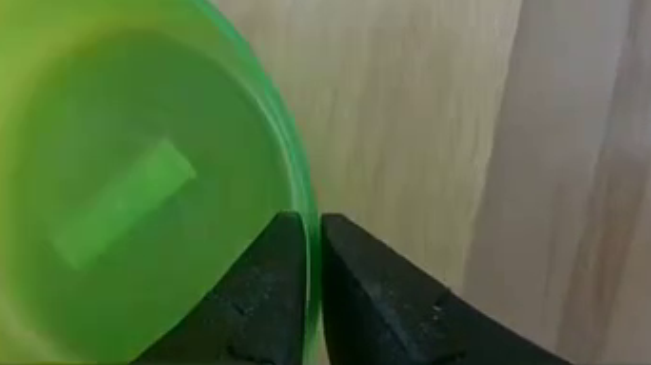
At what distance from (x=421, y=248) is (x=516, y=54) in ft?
0.220

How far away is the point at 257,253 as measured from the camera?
8.7cm

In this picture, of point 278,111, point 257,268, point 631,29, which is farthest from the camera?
point 631,29

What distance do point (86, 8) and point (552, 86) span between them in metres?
0.123

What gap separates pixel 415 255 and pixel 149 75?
7.3cm

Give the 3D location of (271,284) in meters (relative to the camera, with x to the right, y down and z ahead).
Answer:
(-0.007, 0.012, 0.077)

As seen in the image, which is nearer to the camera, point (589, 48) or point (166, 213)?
point (166, 213)

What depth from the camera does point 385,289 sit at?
0.254ft

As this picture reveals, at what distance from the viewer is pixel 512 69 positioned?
174mm

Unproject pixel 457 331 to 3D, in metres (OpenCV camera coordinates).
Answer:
(0.013, 0.015, 0.068)

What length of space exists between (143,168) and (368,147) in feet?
0.173

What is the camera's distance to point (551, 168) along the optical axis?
0.176 meters

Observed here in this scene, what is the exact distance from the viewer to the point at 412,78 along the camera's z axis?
0.450 ft

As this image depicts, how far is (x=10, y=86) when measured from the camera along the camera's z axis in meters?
0.135

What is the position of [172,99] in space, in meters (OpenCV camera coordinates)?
(-0.035, -0.019, 0.139)

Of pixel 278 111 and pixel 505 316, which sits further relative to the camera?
pixel 505 316

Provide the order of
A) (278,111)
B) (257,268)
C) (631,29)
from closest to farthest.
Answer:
1. (257,268)
2. (278,111)
3. (631,29)

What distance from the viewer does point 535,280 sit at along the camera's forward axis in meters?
0.181

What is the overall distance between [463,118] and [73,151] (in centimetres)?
9.1

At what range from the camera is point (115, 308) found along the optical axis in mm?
150

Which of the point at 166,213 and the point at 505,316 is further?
the point at 505,316

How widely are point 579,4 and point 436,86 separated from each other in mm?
60

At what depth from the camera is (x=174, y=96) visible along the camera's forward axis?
0.138 meters
